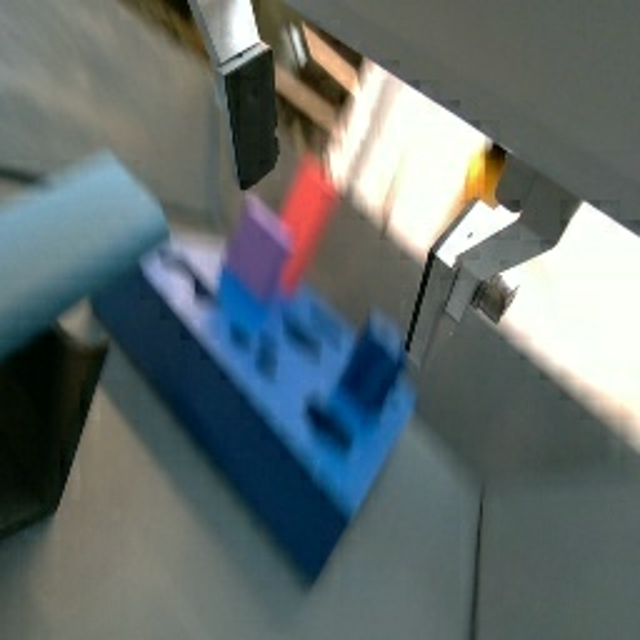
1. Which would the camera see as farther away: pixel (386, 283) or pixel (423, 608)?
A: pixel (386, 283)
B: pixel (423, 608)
A
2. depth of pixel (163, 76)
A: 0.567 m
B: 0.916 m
A
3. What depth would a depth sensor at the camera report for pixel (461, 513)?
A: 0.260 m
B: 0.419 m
B
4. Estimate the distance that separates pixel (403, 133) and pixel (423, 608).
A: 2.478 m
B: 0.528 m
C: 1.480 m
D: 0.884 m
B
